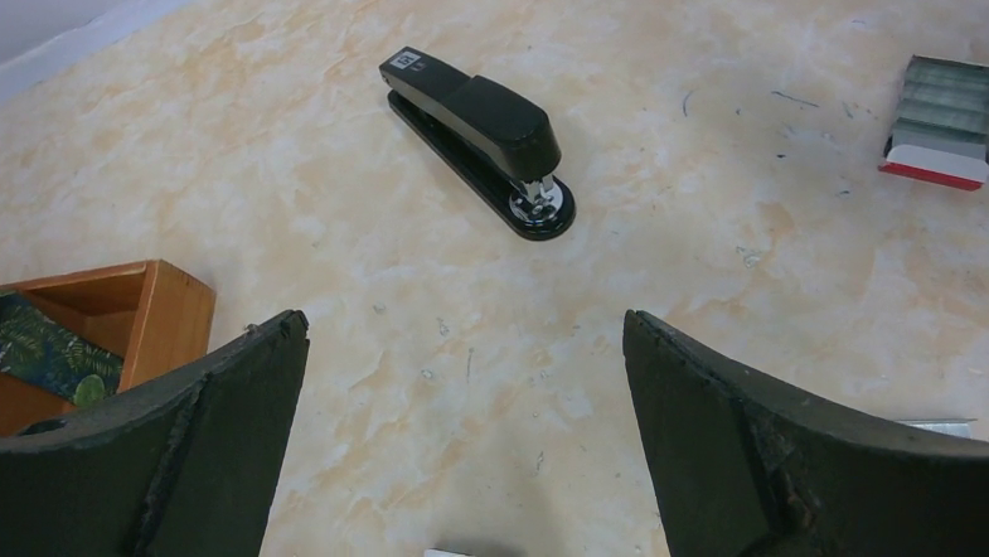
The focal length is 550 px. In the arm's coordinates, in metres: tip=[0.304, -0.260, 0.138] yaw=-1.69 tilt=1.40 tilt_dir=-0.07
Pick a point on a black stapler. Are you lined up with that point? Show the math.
Black stapler: at (479, 122)
Where the gripper would land if lowered straight down: (525, 424)
Offset right in the picture ~ -0.004 m
Offset up in the picture ~ 0.121 m
Picture right, in the arm's axes = (cos(yaw), sin(yaw)) = (cos(-1.69), sin(-1.69)) = (-0.119, -0.993)
Picture up, in the arm's axes = (-sin(yaw), cos(yaw)) = (0.993, -0.119)
Move = offset right * picture right + offset up * picture up = -0.004 * (-0.119, -0.993) + 0.121 * (0.993, -0.119) = (0.121, -0.010) m
New position = tip + move = (0.304, -0.260) + (0.121, -0.010) = (0.425, -0.270) m
Distance to move = sqrt(0.121**2 + (-0.010)**2) = 0.121 m
Lined up (within 0.02 m)? 0.121 >= 0.02, so no
